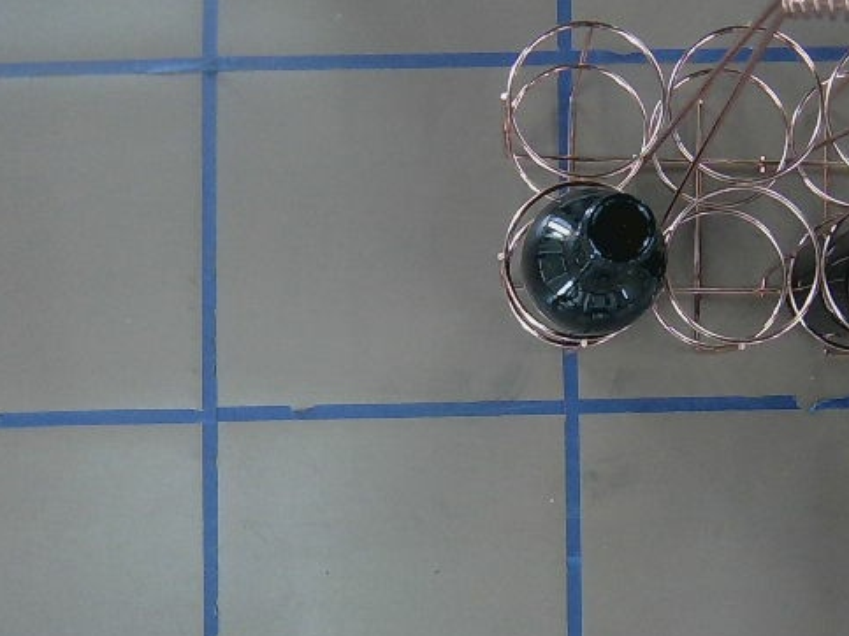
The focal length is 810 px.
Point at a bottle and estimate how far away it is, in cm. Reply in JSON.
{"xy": [616, 248], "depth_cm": 29.9}
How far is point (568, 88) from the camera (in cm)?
55.3
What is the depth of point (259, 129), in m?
0.550
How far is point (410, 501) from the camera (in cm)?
54.8
